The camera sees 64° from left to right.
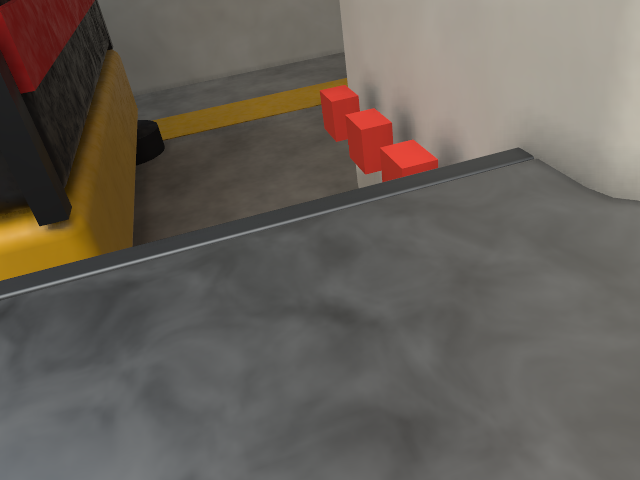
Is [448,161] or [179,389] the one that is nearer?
[179,389]

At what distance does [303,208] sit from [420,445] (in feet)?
0.719

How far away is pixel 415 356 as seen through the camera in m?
0.259

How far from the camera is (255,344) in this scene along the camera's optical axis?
28.1 cm

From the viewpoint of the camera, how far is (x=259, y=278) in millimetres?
331

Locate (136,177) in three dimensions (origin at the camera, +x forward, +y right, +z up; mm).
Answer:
(2598, -926, 315)

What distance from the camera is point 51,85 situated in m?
1.248

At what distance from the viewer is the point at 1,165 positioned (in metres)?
1.061

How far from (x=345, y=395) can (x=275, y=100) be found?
3.223 meters

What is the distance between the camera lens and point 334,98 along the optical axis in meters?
0.727

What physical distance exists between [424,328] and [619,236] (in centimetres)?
14.5

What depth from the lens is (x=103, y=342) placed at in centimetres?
29.9

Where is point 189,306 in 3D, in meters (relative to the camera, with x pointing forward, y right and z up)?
(0.316, -0.080, -0.041)

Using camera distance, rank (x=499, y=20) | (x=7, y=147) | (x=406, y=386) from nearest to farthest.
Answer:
(x=406, y=386), (x=499, y=20), (x=7, y=147)

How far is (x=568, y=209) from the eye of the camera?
350 mm

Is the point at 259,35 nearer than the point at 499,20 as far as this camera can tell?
No

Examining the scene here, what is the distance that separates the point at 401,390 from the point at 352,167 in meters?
2.171

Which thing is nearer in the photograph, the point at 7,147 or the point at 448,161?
the point at 448,161

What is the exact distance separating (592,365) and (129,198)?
1.745 metres

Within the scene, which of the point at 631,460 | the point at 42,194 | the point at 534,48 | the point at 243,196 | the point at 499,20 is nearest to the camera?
the point at 631,460

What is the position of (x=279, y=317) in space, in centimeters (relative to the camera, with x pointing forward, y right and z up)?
(29.7, -2.3, -4.5)

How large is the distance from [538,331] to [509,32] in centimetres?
26.0

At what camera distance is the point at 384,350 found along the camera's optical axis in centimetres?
26.5
